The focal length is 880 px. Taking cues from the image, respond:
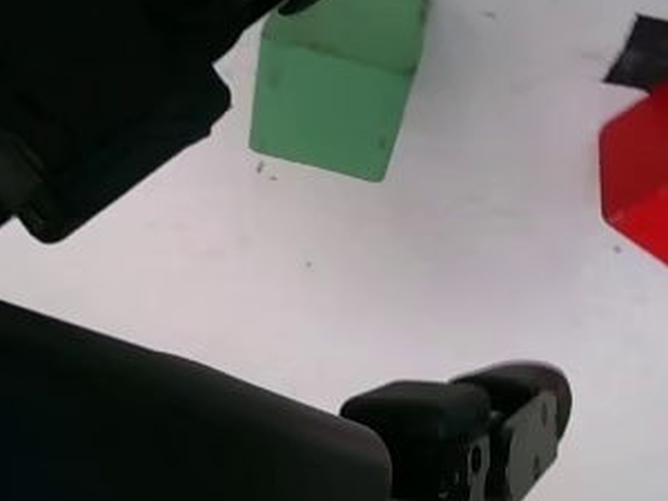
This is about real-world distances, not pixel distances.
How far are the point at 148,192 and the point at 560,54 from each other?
187mm

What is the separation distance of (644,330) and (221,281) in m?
0.197

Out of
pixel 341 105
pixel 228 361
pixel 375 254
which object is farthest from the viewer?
pixel 228 361

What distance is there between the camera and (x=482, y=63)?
29.8 cm

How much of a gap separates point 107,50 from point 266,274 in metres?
0.330

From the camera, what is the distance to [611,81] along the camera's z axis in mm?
294

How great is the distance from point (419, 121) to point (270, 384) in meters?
0.214

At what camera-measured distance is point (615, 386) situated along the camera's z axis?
1.421ft

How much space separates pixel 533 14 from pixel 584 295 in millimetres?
149

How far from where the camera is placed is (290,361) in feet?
1.533

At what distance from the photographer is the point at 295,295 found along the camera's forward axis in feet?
1.384

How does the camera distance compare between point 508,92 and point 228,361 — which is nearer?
point 508,92

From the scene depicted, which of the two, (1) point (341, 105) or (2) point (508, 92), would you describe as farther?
(2) point (508, 92)

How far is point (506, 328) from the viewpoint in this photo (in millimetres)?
413

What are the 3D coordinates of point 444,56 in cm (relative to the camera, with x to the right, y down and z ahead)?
(3.8, -6.6, 29.9)

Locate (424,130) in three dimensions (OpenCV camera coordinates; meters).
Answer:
(0.033, -0.045, 0.326)

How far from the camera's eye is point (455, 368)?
44.7 cm

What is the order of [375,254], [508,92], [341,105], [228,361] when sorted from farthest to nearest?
1. [228,361]
2. [375,254]
3. [508,92]
4. [341,105]

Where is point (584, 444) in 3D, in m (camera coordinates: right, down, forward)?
(0.136, 0.105, 0.482)

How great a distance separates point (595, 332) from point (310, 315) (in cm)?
13.4

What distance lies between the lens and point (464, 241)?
1.215 ft

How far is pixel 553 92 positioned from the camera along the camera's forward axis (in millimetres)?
302
